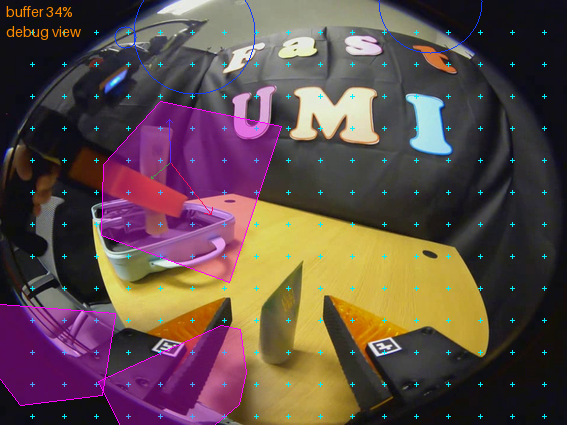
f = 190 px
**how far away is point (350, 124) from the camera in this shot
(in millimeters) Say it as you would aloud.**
Six hundred sixty-four millimetres.

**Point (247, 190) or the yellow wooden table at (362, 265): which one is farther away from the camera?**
Point (247, 190).

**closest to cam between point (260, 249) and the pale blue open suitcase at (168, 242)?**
The pale blue open suitcase at (168, 242).

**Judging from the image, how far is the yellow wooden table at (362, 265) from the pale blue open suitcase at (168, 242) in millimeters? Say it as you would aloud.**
Four hundred forty-three millimetres.

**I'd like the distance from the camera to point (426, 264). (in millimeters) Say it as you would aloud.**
Four hundred fifteen millimetres.

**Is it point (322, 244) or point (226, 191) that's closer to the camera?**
Point (322, 244).

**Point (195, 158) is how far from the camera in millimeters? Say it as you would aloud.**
One thousand one hundred twelve millimetres.

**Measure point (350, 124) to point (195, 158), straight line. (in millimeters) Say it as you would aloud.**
Nine hundred sixty-two millimetres.

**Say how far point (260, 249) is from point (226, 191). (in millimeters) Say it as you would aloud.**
Six hundred ninety-six millimetres.

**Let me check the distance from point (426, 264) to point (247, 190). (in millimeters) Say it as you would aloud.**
Eight hundred seventy-eight millimetres.

